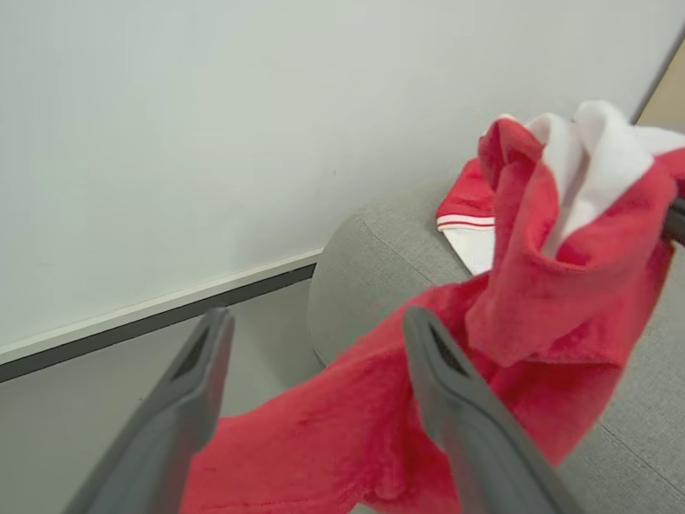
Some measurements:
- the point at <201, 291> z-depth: 0.754 metres
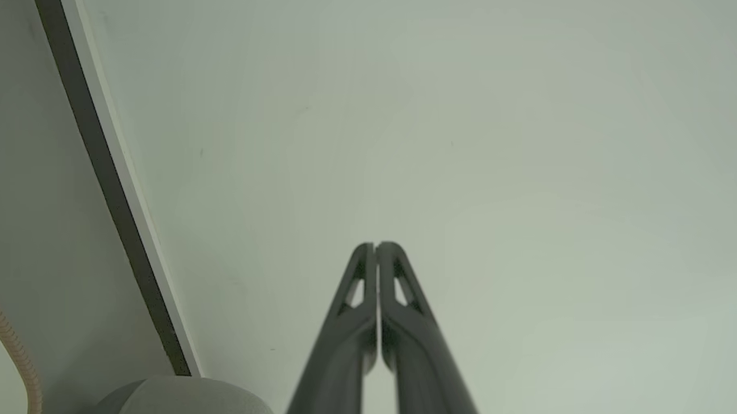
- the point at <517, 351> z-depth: 0.867 metres
